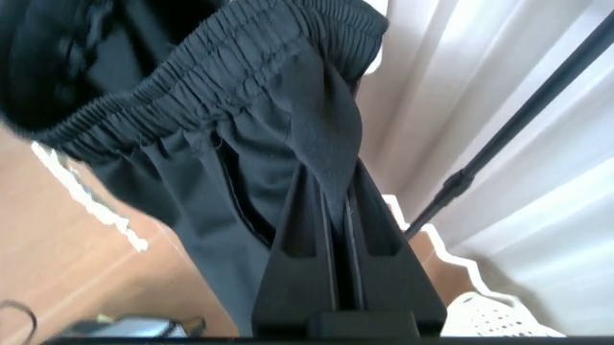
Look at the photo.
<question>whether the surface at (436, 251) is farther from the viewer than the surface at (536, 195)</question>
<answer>Yep</answer>
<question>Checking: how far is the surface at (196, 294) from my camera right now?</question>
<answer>42.9 inches</answer>
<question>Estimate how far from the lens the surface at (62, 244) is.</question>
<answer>44.3 inches</answer>
